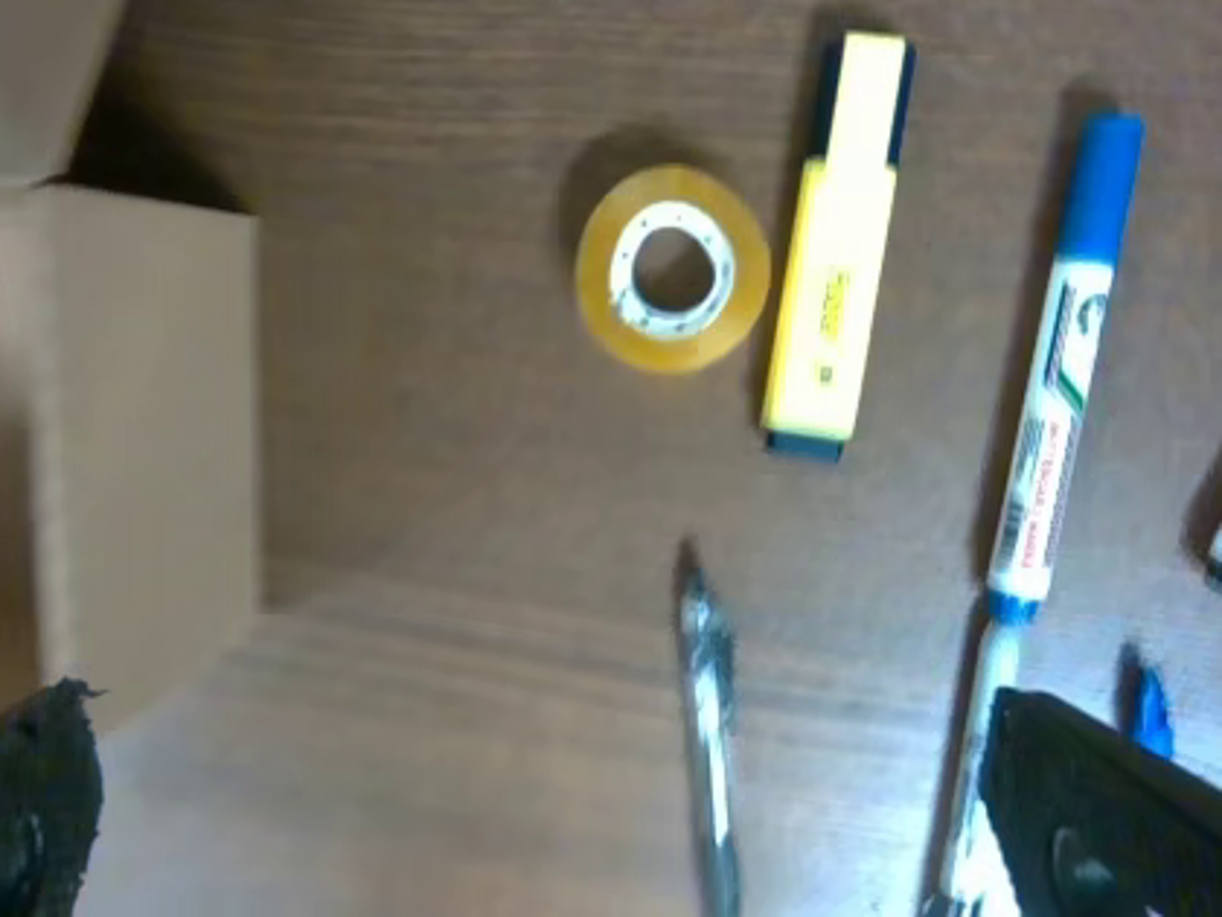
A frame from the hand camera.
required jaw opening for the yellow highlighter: 0.024 m
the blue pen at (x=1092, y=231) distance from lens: 0.250 m
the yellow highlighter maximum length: 0.116 m
